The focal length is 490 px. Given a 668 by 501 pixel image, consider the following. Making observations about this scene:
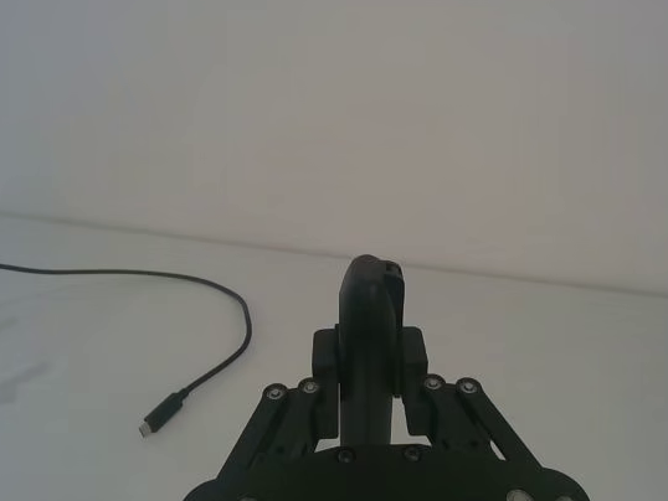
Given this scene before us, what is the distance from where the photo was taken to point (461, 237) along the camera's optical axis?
1.834ft

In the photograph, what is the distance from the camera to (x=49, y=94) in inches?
22.86

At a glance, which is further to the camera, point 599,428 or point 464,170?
point 464,170

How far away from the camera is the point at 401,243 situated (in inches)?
22.74

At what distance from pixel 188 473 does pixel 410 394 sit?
0.652ft

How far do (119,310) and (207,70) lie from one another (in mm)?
269

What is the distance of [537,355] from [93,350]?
36.8cm

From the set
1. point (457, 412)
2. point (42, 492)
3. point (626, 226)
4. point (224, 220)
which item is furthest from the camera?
point (224, 220)

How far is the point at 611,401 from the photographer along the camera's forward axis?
355mm

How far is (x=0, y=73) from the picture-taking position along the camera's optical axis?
58.0cm

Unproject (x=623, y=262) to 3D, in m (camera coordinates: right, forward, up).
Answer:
(0.324, 0.532, -0.013)

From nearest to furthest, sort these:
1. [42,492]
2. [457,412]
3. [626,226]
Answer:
[457,412]
[42,492]
[626,226]

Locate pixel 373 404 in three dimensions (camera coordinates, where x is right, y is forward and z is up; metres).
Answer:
(0.013, 0.158, -0.050)

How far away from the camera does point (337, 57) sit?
495 mm

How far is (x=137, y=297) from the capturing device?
1.548ft

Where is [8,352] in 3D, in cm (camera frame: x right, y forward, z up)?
(-26.0, 39.4, -8.2)

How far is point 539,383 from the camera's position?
372mm

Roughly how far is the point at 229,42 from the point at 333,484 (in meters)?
0.50

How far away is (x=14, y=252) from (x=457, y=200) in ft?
1.60

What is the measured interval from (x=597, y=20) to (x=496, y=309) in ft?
0.93

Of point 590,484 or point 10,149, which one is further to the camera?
point 10,149

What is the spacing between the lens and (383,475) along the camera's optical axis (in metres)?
0.11

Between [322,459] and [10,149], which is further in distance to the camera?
[10,149]
